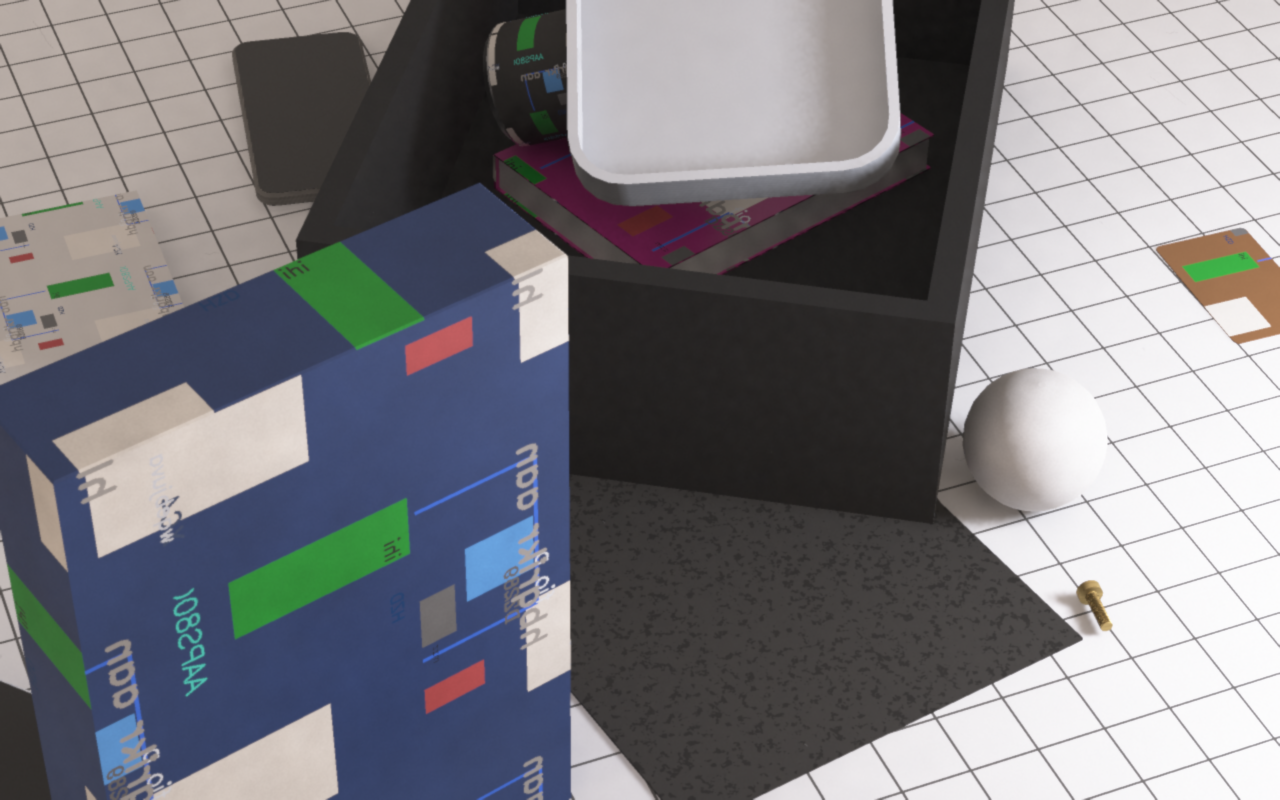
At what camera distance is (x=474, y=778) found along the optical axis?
3.599 feet

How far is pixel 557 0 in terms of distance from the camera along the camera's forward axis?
159.4 centimetres

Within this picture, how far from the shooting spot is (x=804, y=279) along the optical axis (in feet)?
4.640

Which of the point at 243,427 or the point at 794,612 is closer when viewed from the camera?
the point at 243,427

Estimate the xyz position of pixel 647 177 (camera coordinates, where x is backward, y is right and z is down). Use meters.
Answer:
(-1.323, 0.004, -0.108)

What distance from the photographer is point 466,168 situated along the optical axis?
58.49 inches

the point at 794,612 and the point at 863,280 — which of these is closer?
the point at 794,612

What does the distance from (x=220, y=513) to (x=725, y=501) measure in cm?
40.8

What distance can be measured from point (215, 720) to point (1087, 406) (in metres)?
0.466

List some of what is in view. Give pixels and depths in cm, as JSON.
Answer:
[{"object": "phone", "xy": [298, 109], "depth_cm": 152.0}, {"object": "bolt", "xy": [1093, 599], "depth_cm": 123.2}]

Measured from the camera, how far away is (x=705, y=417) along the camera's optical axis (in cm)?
126.3

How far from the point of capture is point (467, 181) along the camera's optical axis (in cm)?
147.6

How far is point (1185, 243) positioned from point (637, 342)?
0.360 meters

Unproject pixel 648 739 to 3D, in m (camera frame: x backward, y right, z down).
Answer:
(-1.173, 0.004, 0.146)

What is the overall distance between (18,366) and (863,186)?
0.423 metres

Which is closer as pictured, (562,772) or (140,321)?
(562,772)

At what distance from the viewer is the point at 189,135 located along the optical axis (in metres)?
1.514

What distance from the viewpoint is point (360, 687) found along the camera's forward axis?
1.020m
